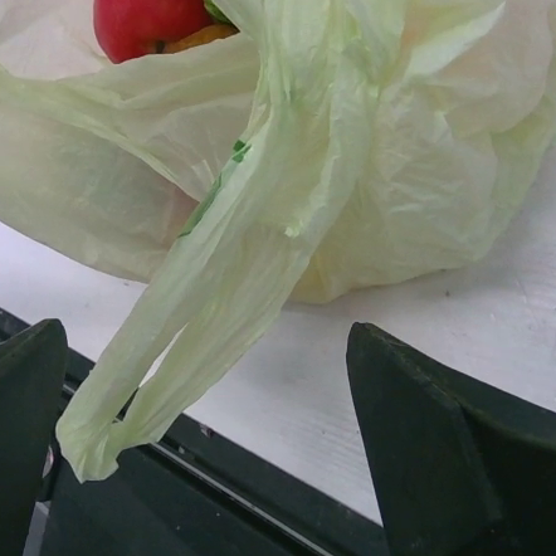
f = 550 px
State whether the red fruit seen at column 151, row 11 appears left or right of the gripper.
left
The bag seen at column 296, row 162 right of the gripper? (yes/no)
yes
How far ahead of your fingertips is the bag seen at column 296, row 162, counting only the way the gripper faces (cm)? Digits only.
5.9
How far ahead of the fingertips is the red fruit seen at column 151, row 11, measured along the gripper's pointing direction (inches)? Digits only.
9.3
